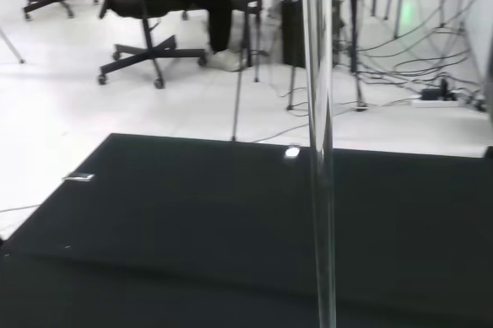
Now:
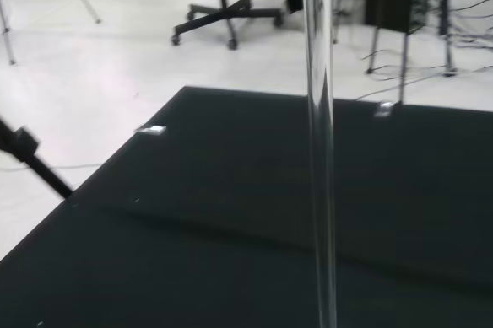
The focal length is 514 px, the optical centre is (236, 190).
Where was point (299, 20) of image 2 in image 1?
[222, 60]
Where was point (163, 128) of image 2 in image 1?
[90, 176]
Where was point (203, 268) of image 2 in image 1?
[131, 308]
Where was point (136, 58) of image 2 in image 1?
[62, 98]
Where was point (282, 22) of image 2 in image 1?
[206, 61]
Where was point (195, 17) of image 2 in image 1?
[121, 57]
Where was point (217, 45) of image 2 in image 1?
[144, 84]
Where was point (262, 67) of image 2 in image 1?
[189, 105]
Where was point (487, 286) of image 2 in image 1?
[376, 305]
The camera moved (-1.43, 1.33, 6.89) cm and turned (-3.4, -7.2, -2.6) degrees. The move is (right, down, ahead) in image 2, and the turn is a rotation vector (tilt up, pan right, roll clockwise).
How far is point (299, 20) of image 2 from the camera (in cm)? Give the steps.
Match in image 1: (222, 60)
Lens distortion: small
Without the rotation = (222, 60) rotated by (3.4, 7.2, 2.6) degrees = (294, 27)
Disparity in y = 27 - 20 = 7 px, too small to triangulate
Estimated depth ~ 292.3 cm
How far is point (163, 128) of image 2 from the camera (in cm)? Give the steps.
Match in image 1: (90, 176)
Lens distortion: small
Without the rotation = (90, 176) rotated by (3.4, 7.2, 2.6) degrees = (159, 141)
Disparity in y = 141 - 128 = 13 px
Pixels from centre = 141 - 190 = -49 px
Depth = (focal length * move down - pixels from centre * move ahead) / disparity = (514 * 1.33 - (-49) * 6.89) / 13 = (683.62 - (-337.61)) / 13 = 1021.23 / 13 = 78.6 cm
